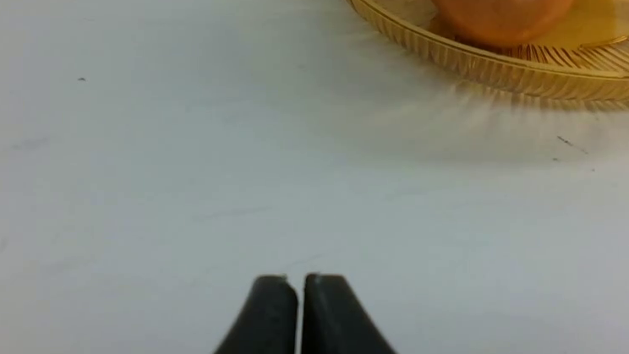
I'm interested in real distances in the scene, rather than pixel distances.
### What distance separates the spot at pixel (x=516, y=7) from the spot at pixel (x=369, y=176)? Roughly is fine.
96 mm

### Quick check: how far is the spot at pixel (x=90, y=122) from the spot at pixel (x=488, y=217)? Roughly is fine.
182 mm

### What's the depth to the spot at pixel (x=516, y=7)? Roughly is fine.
328 mm

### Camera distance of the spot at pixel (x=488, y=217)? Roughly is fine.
313 mm

